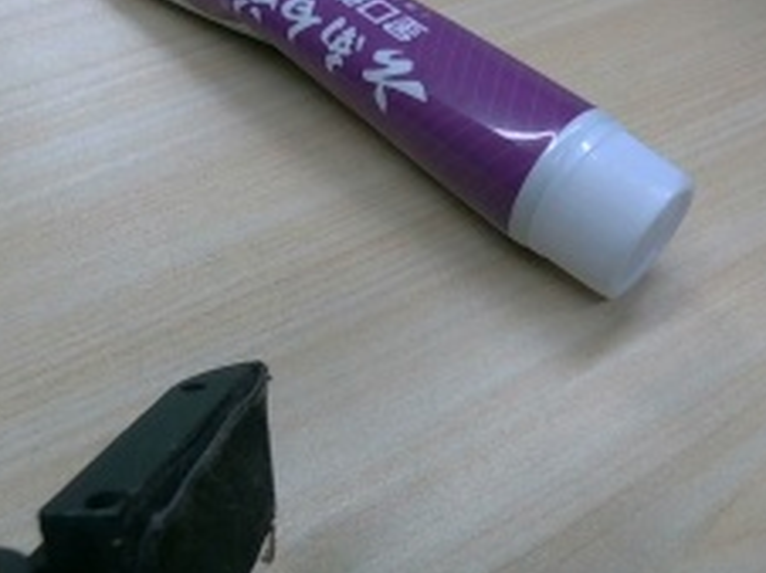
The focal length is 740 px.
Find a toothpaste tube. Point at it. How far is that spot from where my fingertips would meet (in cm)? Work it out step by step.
Where the fingertips would meet: at (540, 398), depth: about 11.4 cm
Toothpaste tube: at (438, 96), depth: about 13.9 cm
Ahead = object depth - fingertip depth = 13.9 - 11.4 = 2.5 cm
Right of the fingertips: about -1.7 cm
Down from the fingertips: about -5.5 cm
Distance = sqrt(ahead^2 + right^2 + down^2) = sqrt(2.5^2 + (-1.7)^2 + (-5.5)^2) = 6.3 cm
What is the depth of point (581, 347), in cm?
14.3
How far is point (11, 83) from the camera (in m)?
0.169
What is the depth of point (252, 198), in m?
0.156
